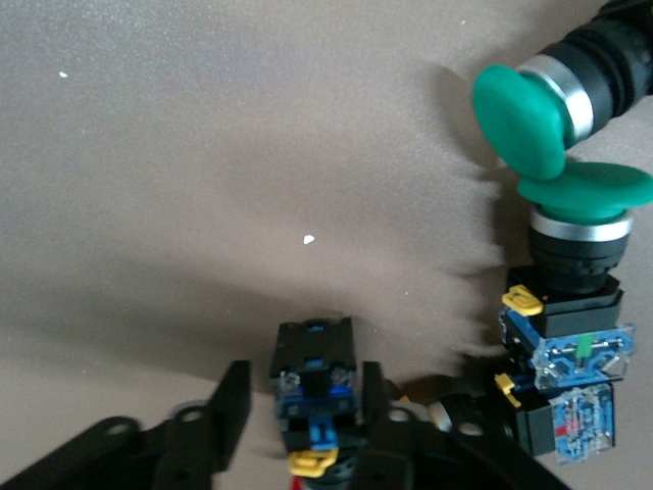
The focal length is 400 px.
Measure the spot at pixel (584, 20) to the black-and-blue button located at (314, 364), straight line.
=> about 14.1 cm
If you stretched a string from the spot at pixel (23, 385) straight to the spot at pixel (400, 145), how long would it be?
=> about 18.0 cm
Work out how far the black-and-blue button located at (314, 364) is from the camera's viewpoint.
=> about 12.8 cm
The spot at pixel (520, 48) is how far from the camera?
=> about 12.8 cm
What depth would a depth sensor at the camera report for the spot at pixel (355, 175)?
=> about 14.0 cm
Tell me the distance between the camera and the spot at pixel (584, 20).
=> about 12.6 cm
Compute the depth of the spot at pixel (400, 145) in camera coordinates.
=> about 13.7 cm
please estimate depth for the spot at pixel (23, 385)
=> about 16.4 cm
